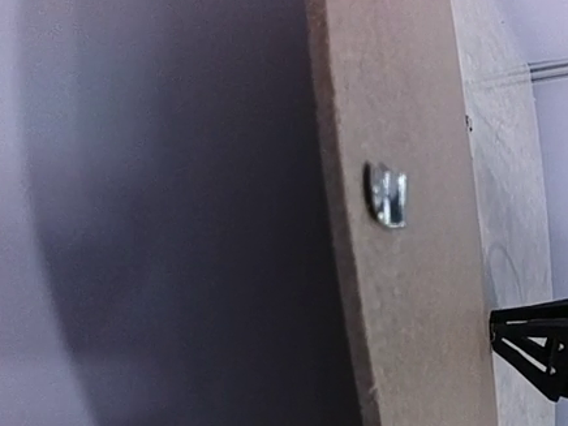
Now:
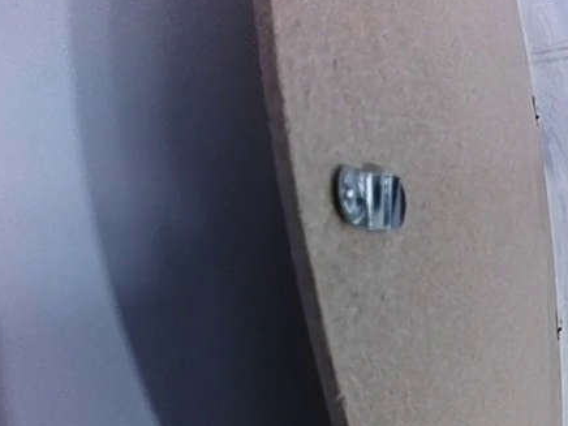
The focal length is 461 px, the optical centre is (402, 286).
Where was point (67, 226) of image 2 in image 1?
[6, 225]
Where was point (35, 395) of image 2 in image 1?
out of view
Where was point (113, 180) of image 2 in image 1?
[44, 190]
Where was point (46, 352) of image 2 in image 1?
out of view
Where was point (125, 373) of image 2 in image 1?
[47, 346]
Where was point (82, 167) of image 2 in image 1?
[20, 179]
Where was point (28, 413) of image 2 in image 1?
out of view
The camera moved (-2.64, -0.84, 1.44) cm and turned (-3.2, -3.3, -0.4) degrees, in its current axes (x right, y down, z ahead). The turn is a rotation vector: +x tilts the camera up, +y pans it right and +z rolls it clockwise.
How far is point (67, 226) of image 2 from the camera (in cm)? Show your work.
Match in image 1: (6, 225)
Lens distortion: too large to triangulate
Estimated depth ≈ 7.1 cm
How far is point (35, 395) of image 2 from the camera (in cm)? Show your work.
Match in image 1: out of view, so can't triangulate
Estimated depth ≈ 6.3 cm
